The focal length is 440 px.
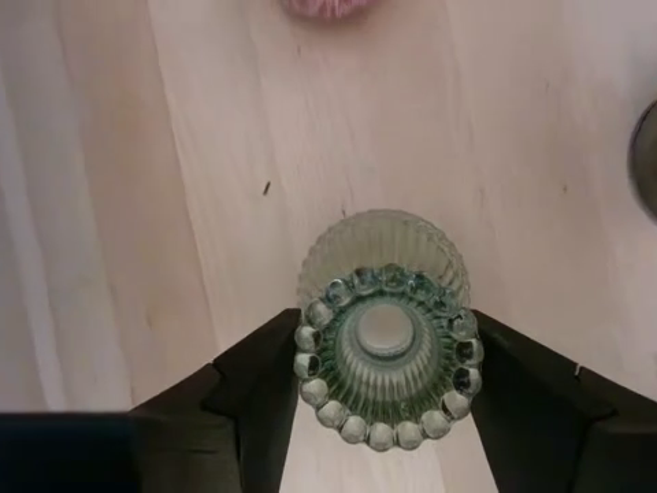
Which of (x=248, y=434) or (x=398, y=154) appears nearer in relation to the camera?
(x=248, y=434)

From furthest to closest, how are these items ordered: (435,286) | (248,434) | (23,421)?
(435,286) > (248,434) > (23,421)

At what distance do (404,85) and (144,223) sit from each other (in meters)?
0.142

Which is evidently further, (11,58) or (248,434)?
(11,58)

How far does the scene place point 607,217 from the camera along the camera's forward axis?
20.1 centimetres

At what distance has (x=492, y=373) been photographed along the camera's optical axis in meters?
0.086

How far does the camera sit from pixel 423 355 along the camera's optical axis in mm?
92

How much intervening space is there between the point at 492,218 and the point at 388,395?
0.137 m

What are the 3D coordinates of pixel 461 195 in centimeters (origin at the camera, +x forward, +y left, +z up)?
(20.6, -6.2, 2.4)

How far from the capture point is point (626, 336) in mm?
200

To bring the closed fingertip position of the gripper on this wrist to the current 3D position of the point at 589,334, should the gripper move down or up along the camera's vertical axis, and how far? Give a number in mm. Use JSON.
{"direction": "down", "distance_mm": 21}

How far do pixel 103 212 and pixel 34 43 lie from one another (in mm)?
93

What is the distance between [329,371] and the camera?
93 mm

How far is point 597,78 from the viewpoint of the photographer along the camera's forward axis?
7.91 inches

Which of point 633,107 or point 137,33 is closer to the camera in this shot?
point 633,107

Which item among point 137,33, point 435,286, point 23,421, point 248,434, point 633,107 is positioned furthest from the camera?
point 137,33

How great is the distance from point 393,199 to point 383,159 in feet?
0.063

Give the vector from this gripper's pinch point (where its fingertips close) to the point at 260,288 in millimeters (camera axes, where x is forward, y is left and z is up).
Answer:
(106, 45, 0)

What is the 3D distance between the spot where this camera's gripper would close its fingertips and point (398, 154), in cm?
12.0

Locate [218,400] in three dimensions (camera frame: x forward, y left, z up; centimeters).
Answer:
(6.2, 1.5, -2.2)

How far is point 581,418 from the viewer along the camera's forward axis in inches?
2.30

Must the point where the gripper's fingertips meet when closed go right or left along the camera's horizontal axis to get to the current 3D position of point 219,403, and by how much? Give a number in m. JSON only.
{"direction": "left", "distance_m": 0.028}

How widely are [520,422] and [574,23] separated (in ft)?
0.658

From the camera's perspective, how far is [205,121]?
21.7 cm

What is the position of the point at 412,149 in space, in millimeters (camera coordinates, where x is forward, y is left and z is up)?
(208, -40, 45)

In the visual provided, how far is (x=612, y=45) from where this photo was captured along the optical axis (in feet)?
0.657

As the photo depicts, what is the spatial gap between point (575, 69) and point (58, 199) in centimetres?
25.7
